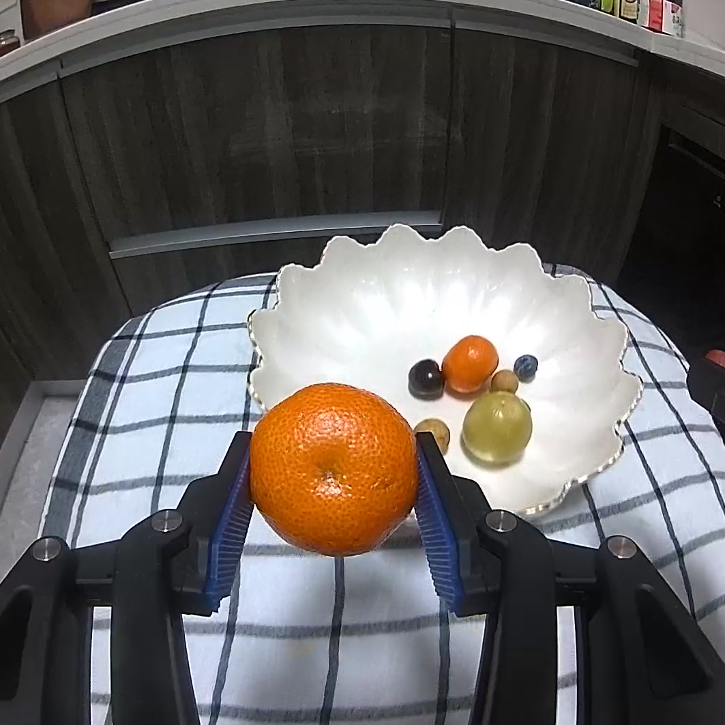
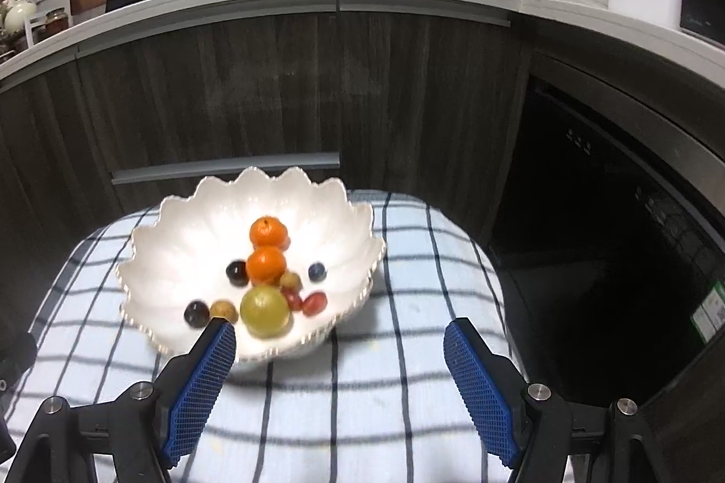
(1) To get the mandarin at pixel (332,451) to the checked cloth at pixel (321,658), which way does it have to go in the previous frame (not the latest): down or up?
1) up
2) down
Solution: 2
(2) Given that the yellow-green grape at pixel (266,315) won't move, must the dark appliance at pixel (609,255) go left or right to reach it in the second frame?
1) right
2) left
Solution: 2
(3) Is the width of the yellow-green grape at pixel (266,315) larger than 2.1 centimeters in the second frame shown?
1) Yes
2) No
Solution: 1
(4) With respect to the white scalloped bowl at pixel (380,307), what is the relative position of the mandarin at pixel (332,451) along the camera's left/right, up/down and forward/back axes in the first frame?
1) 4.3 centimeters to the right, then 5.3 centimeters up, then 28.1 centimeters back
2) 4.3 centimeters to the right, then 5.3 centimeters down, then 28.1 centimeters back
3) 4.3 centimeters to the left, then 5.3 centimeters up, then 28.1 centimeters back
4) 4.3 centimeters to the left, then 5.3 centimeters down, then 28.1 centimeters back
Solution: 4
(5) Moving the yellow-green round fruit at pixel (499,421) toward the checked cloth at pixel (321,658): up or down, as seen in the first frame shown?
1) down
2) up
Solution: 1
